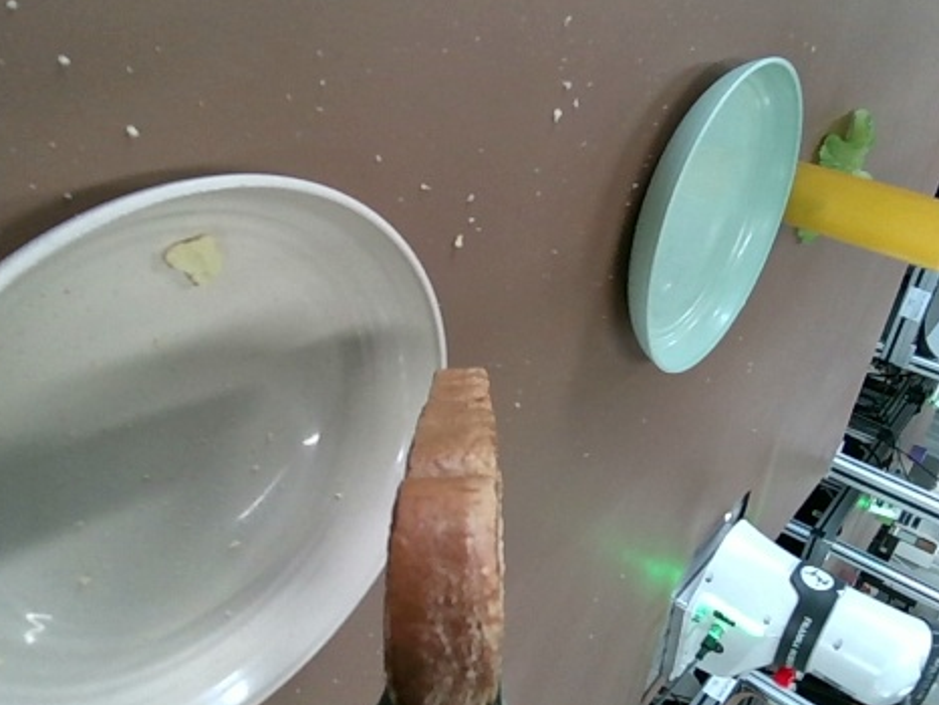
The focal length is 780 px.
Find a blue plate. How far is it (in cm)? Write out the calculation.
Location: (724, 174)
Opposite edges: (660, 367), (763, 59)
Size in pixels = √((763 − 660)² + (367 − 59)²) = 325 px
Real size ≈ 18.8 cm
Distance = focal length × real size ÷ size in pixels = 780 × 18.8 ÷ 325 = 45.1 cm
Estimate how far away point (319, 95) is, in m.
0.24
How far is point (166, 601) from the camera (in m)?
0.26
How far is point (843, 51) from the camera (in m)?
0.61
